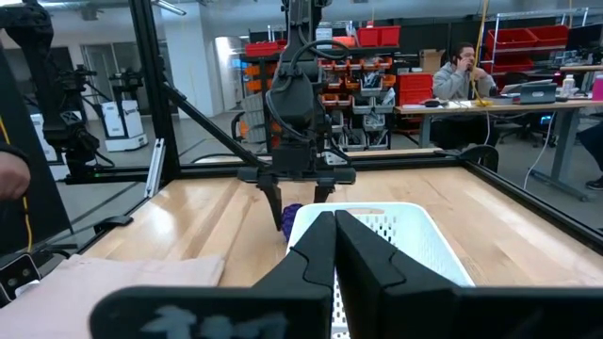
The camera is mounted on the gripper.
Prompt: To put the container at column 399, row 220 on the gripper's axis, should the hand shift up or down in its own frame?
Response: Go down.

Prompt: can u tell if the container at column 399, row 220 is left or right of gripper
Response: From what I can see, right.

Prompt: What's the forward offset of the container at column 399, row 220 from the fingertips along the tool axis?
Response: Around 219 mm to go.

